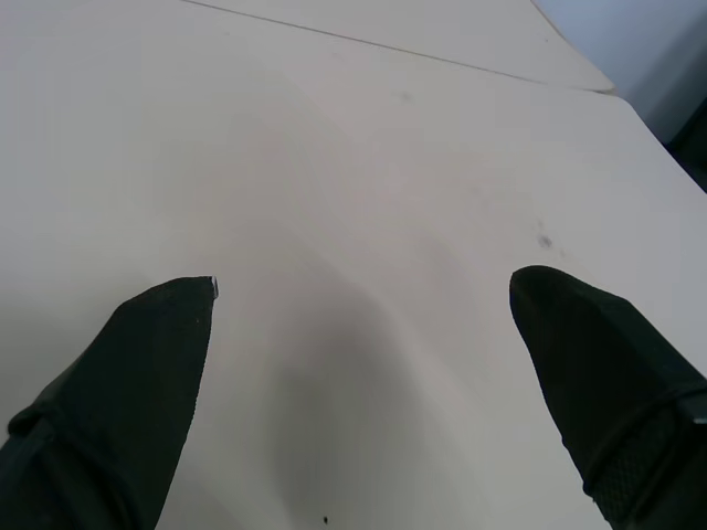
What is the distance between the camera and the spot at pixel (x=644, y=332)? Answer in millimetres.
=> approx. 66 millimetres
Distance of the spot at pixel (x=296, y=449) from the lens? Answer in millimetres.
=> approx. 110 millimetres
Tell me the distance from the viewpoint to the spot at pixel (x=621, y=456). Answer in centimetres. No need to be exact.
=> approx. 7 centimetres
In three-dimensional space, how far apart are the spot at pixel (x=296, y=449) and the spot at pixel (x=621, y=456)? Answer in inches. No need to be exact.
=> approx. 3 inches
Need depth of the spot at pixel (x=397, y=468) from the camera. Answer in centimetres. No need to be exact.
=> approx. 11 centimetres
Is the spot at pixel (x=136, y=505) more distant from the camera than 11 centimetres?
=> nope
